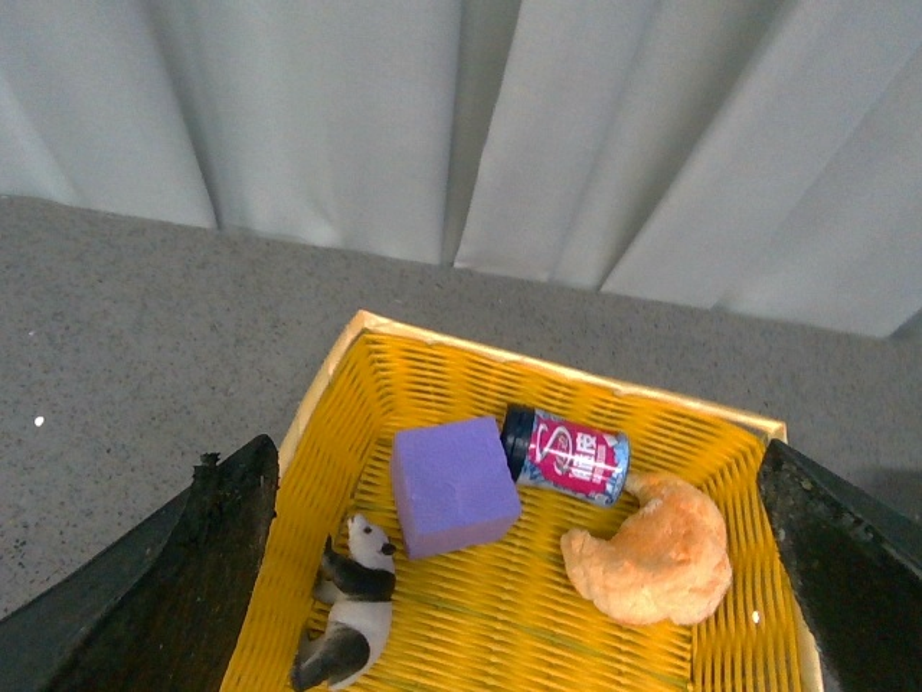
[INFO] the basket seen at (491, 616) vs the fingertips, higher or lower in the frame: lower
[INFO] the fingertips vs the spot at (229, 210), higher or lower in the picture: lower
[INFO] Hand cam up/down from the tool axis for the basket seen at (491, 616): down
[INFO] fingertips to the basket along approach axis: 13.0cm
